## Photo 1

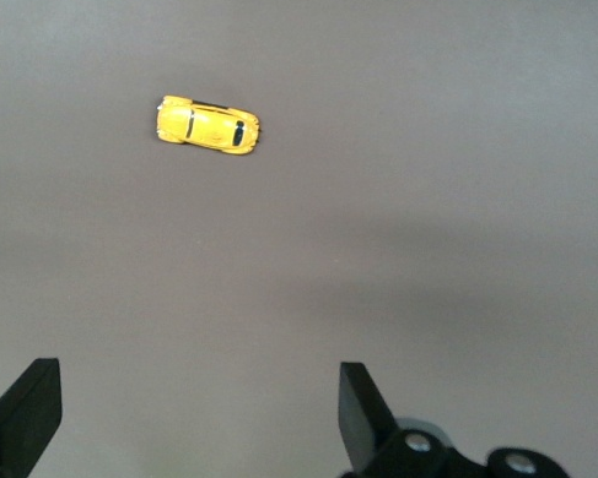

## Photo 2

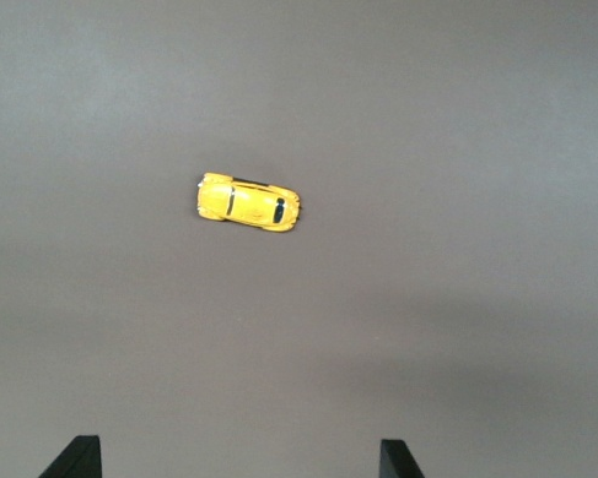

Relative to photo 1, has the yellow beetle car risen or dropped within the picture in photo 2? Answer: dropped
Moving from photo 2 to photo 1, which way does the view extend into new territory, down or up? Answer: down
